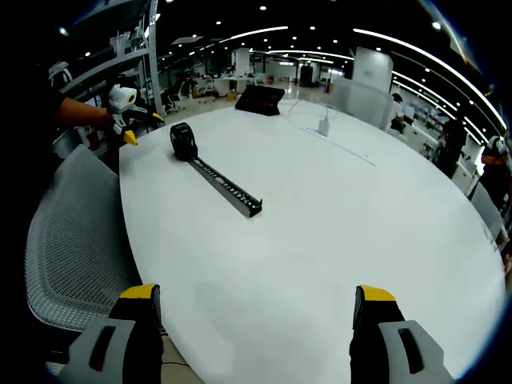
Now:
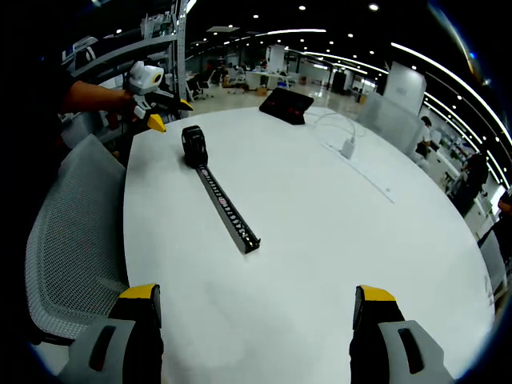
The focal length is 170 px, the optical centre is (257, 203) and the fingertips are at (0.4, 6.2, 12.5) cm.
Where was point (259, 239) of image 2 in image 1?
[260, 201]
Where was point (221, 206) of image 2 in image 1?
[219, 184]
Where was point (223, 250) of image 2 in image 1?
[226, 223]
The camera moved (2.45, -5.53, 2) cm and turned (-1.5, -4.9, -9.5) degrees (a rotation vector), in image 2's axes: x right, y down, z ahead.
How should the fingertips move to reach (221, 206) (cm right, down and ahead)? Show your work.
Same point in image 1: (219, 184)
Lens distortion: small
With the camera's turn undone = (219, 184) rotated by (1.5, 4.9, 9.5) degrees = (238, 175)
Parallax in y = 175 - 206 = -31 px
Pixels from centre = 175 - 203 = -28 px
Depth = (focal length * move down - pixels from centre * move ahead) / parallax = (170 * (-5.53) - (-28) * 2) / (-31) = (-940.1 - (-56)) / (-31) = -884.1 / (-31) = 28.5 cm
Right of the camera ≈ -6.2 cm
Down from the camera ≈ 0.5 cm
From the fingertips = (right, down, depth) - fingertips = (-6.2, 0.5, 28.5) - (0.4, 6.2, 12.5) = (-6.6, -5.7, 16.0) cm
Between the fingers? no
